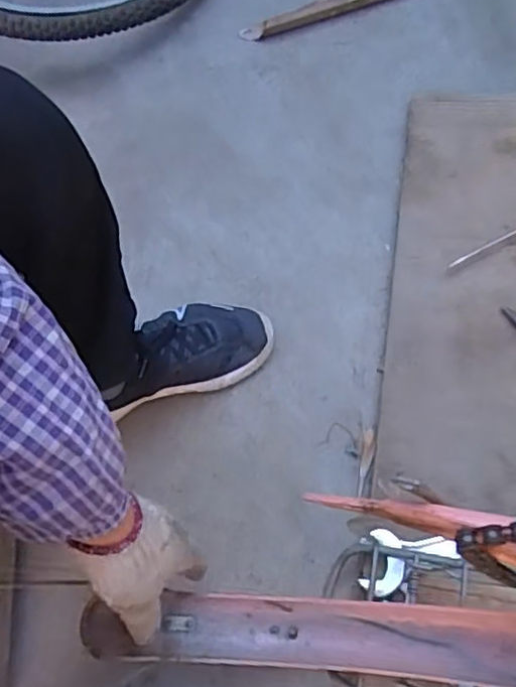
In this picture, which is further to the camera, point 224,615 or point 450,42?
point 450,42

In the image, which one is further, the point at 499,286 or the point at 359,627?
the point at 499,286

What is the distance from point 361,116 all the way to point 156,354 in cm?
42.5

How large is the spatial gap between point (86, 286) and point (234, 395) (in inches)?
10.43

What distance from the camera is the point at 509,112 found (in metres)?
0.786

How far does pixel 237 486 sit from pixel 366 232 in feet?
1.146

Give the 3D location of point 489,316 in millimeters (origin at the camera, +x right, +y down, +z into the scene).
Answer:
(265, -31, 709)

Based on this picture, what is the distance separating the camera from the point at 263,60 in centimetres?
90.7

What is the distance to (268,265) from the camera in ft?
2.682

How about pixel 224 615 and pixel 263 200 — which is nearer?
pixel 224 615

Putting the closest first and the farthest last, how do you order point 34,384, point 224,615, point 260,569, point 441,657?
point 34,384, point 441,657, point 224,615, point 260,569

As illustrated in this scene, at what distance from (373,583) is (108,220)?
0.426 metres

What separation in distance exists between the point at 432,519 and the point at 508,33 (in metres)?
0.808

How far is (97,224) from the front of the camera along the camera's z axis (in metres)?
0.508

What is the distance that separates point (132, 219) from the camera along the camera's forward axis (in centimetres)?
87.9

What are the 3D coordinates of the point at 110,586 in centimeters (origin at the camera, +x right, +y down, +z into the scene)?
(-10.9, 17.9, 50.9)

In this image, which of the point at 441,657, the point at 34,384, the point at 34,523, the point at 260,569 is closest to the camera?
the point at 34,384

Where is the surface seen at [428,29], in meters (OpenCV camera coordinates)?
(0.254, -0.466, 0.874)

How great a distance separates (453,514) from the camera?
298 mm

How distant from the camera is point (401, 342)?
2.397 ft

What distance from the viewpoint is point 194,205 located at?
2.846 feet

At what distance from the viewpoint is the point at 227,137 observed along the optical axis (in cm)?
89.1

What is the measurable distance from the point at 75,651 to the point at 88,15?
2.689 ft
